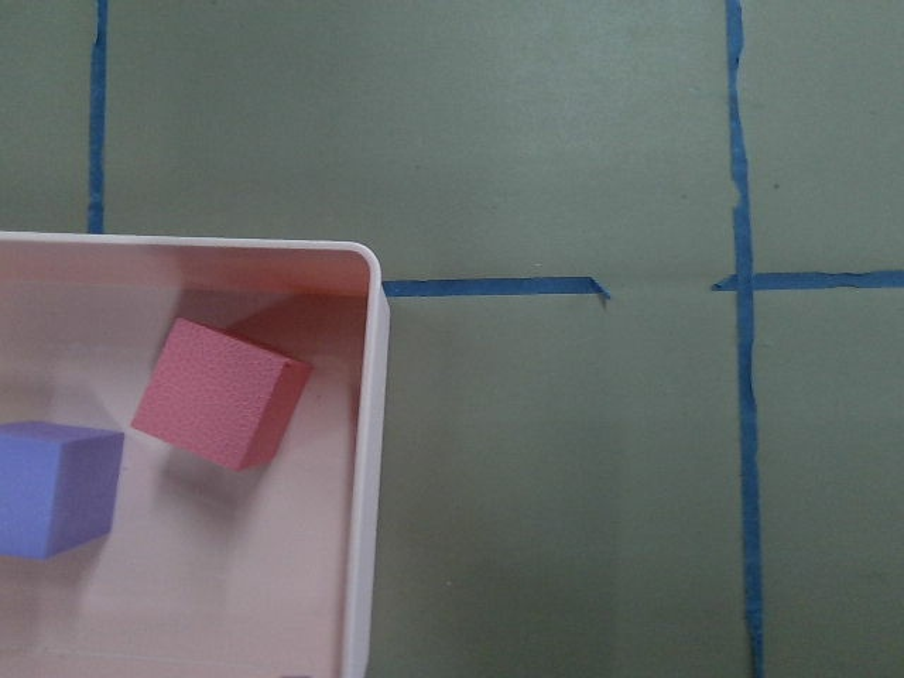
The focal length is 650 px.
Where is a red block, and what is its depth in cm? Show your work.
Position in the image: (221, 396)
Edges: (154, 368), (287, 424)
Size in the image = sqrt((287 - 154)^2 + (424 - 368)^2) = 144 px
True size ≈ 7.8 cm
Distance = focal length * true size / size in the image = 650 * 7.8 / 144 = 35.2 cm
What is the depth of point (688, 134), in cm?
39.7
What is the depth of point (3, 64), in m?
0.421
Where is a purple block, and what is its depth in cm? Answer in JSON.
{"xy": [58, 469], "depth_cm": 33.9}
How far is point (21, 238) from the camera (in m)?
0.305
